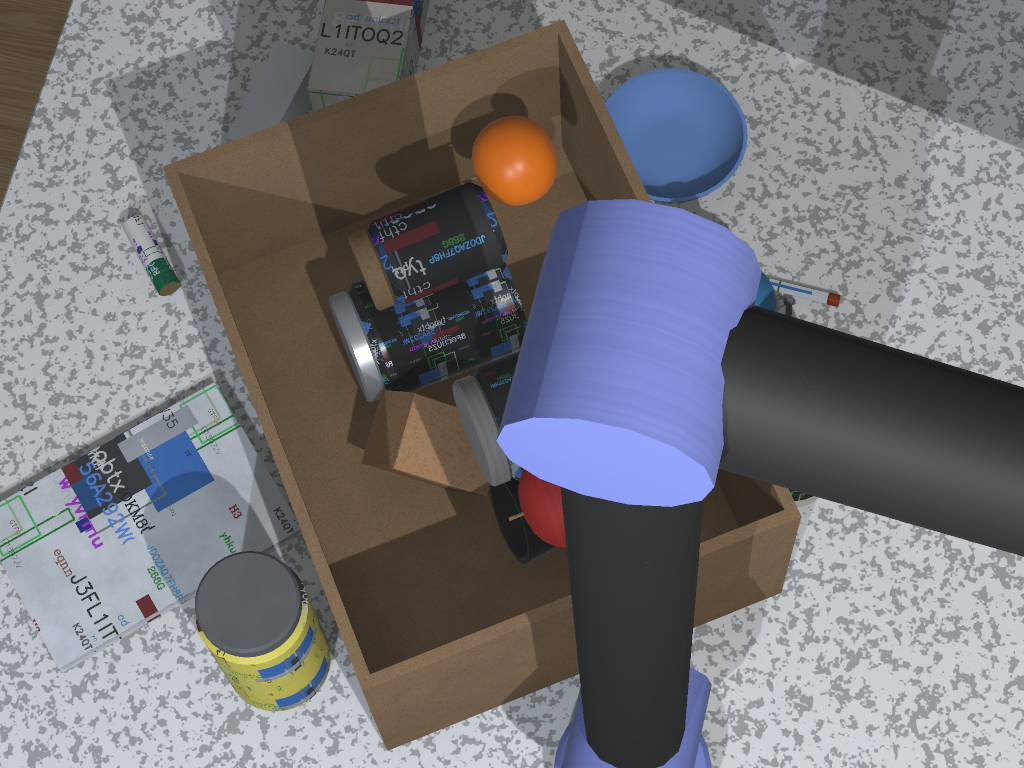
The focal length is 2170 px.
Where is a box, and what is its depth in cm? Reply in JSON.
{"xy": [423, 443], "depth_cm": 150.4}
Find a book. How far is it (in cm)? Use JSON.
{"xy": [138, 525], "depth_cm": 156.9}
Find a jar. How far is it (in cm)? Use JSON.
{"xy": [429, 332], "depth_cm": 153.9}
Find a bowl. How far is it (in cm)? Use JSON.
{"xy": [679, 132], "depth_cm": 168.2}
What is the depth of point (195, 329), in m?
1.639
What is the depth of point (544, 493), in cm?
140.1
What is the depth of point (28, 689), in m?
1.539
